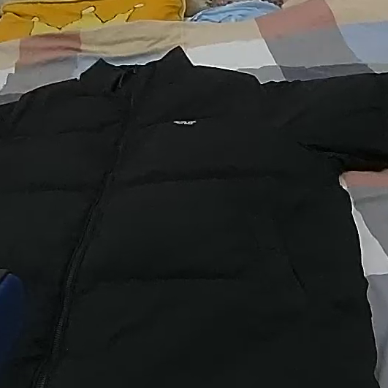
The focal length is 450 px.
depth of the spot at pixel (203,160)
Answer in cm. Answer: Roughly 56.3 centimeters from the viewpoint.
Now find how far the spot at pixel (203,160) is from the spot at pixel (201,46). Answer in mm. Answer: I'd say 510 millimeters.
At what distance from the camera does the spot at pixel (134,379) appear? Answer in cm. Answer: Depth: 32.2 centimeters.
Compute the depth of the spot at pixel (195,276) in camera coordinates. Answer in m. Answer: Around 0.408 meters.
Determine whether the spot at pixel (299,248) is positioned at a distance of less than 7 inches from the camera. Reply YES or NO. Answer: NO
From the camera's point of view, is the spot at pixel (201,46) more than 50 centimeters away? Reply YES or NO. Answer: YES
